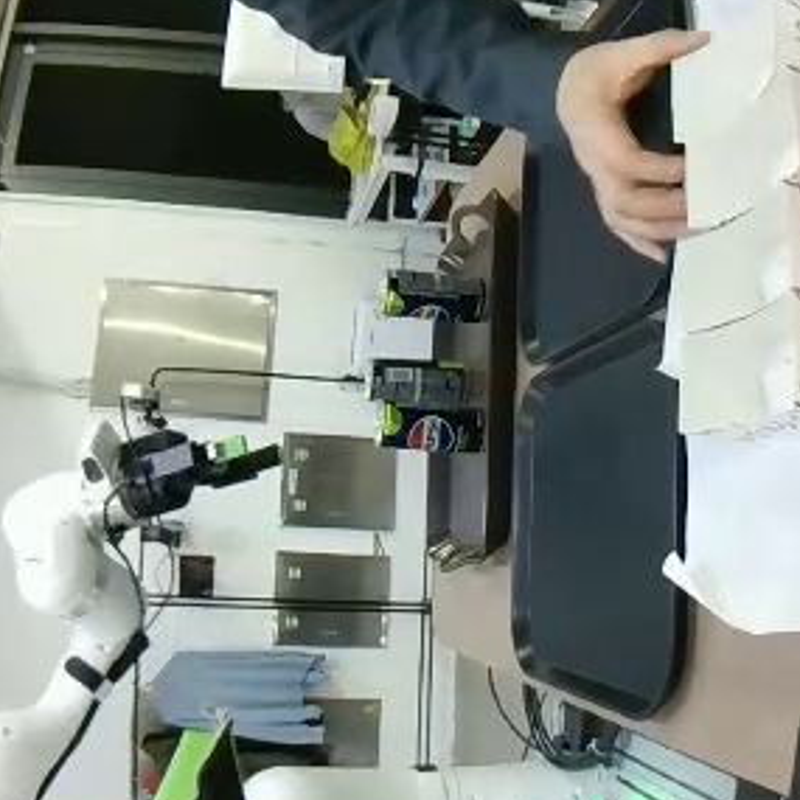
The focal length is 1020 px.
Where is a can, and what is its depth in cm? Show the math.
Position in the image: (414, 293)
Edges: (386, 292), (484, 300)
Span in pixels = √((484 − 386)² + (300 − 292)²) = 98 px
Actual span ≈ 10.7 cm
Distance from the camera = focal length × actual span / span in pixels = 1020 × 10.7 / 98 = 111.4 cm
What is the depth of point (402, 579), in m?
3.745
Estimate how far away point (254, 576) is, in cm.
363.0
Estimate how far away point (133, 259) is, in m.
3.876
